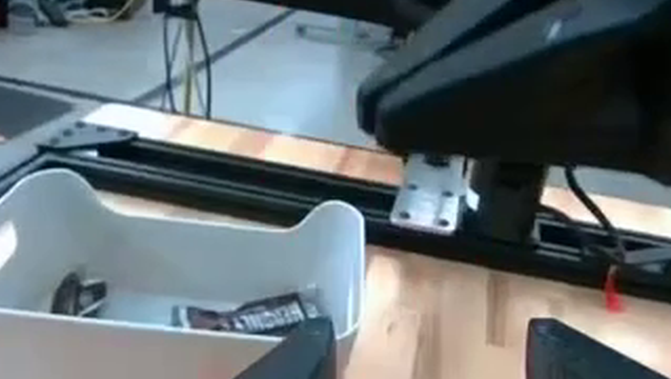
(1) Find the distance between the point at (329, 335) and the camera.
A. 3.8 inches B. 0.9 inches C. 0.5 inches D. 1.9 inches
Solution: A
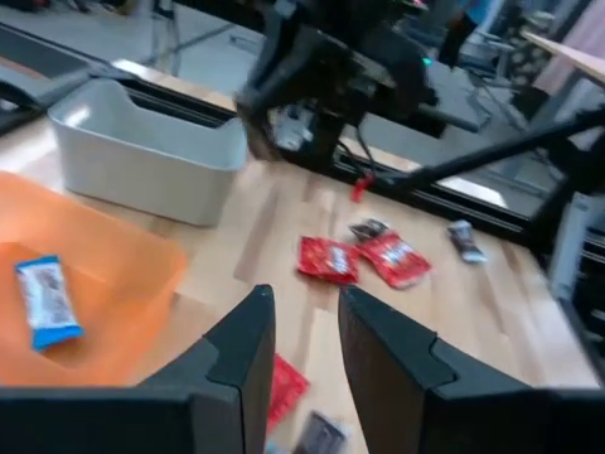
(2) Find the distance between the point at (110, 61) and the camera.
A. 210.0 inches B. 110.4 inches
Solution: B
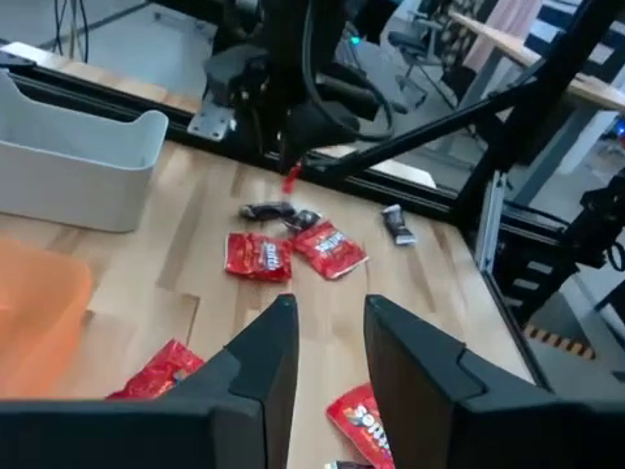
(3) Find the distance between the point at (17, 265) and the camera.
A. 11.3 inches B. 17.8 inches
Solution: A
